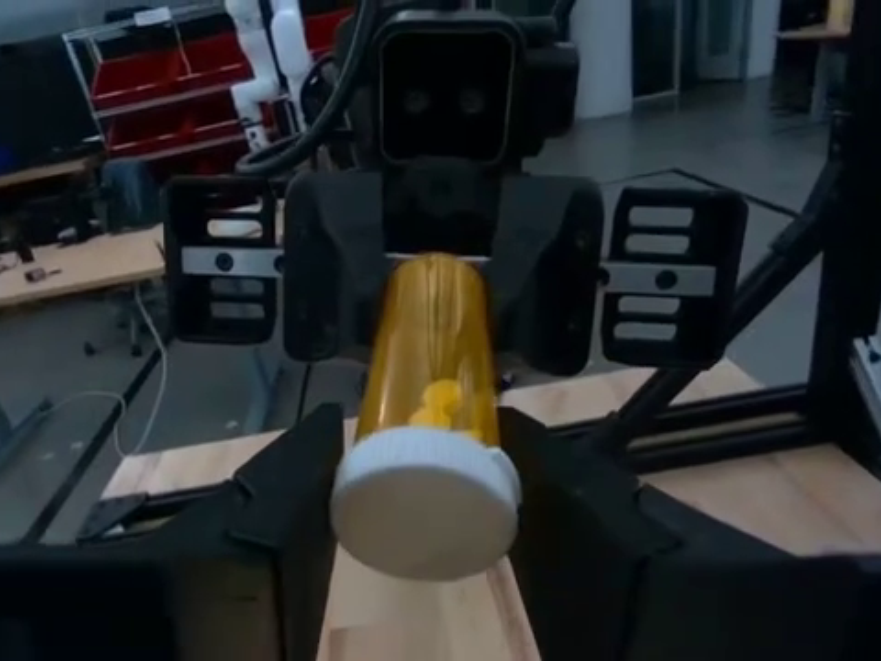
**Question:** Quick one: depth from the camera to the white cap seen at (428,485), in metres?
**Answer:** 0.082 metres.

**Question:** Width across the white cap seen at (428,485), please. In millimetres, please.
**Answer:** 26 millimetres.

